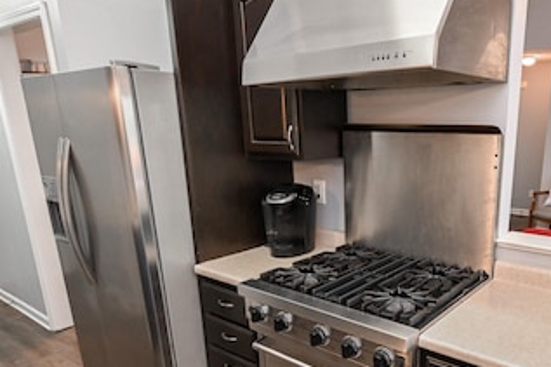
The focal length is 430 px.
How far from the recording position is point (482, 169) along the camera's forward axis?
5.25 feet

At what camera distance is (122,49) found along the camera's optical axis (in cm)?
299

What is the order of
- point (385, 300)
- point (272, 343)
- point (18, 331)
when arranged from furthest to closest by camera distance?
point (18, 331) > point (272, 343) > point (385, 300)

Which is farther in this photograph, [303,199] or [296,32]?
[303,199]

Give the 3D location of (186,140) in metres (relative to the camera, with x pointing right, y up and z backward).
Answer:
(-0.35, 0.17, -2.06)

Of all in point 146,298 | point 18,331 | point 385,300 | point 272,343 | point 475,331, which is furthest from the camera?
point 18,331

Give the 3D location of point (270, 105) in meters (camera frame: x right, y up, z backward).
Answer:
(0.00, 0.33, -2.03)

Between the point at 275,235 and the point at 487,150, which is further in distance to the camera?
the point at 275,235

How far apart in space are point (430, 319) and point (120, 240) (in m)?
1.40

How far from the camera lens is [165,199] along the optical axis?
2010mm

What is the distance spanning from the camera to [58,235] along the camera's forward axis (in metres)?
2.50

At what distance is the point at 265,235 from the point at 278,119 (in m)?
0.67

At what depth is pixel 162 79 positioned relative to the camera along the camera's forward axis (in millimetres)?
2006

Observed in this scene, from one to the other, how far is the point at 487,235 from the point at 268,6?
1.32 meters

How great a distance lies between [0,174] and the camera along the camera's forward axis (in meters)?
3.86

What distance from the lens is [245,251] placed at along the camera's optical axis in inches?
89.7

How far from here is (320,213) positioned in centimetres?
236

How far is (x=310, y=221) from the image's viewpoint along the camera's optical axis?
2179mm

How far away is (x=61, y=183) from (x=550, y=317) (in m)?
2.10

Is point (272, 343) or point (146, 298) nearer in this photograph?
point (272, 343)

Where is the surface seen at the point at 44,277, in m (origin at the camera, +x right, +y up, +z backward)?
(-1.65, -0.74, -3.62)

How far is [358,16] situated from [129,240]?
4.34 ft

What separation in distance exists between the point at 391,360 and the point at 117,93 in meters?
1.44
